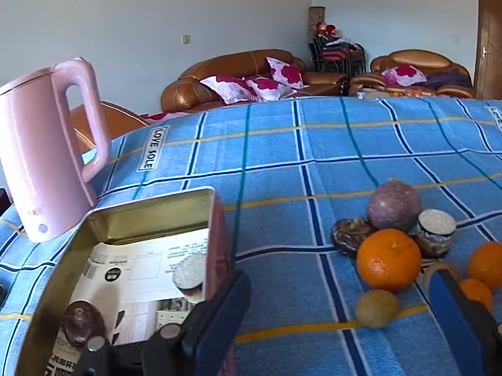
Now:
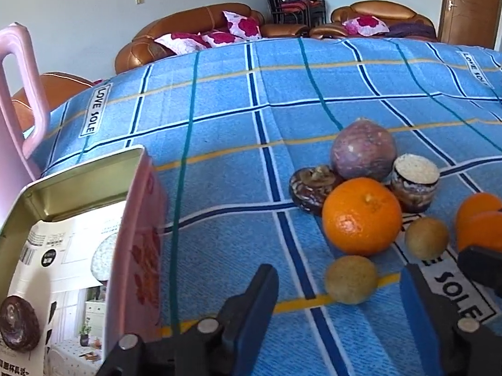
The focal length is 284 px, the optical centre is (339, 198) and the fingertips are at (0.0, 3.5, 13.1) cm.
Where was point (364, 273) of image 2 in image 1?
[387, 303]
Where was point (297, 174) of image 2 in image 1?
[338, 223]
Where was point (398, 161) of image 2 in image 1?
[422, 215]
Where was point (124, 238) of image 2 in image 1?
[209, 262]
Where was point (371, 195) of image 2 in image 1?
[397, 243]
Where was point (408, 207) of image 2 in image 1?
[428, 253]
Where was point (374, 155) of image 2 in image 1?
[402, 210]
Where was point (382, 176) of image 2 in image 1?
[408, 228]
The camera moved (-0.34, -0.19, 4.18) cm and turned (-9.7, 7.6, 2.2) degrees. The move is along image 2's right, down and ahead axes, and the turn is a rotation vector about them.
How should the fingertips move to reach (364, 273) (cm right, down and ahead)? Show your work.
Match in image 1: (387, 303)
Lens distortion: too large to triangulate
Depth ≈ 13.7 cm
Right of the camera = (x − centre x) × depth ÷ focal length = (364 − 339) × 13.7 ÷ 284 = 1.2 cm
Down from the camera = (y − centre y) × depth ÷ focal length = (273 − 198) × 13.7 ÷ 284 = 3.6 cm
From the fingertips = (right, down, depth) − fingertips = (1.2, 3.6, 13.7) − (0.0, 3.5, 13.1) = (1.2, 0.1, 0.6) cm
Would the fingertips close on that exact spot? maybe
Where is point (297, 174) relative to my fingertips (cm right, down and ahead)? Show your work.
Match in image 1: (338, 223)
Lens distortion: small
With the camera's turn undone = (338, 223) rotated by (9.7, -7.6, -2.2) degrees = (300, 176)
Shift in x = 300 − 297 = 3 px, too small to triangulate
Depth ≈ 19.3 cm
Right of the camera = (x − centre x) × depth ÷ focal length = (297 − 339) × 19.3 ÷ 284 = -2.9 cm
Down from the camera = (y − centre y) × depth ÷ focal length = (174 − 198) × 19.3 ÷ 284 = -1.6 cm
From the fingertips = (right, down, depth) − fingertips = (-2.9, -1.6, 19.3) − (0.0, 3.5, 13.1) = (-2.9, -5.1, 6.2) cm
Would the fingertips close on that exact spot? no
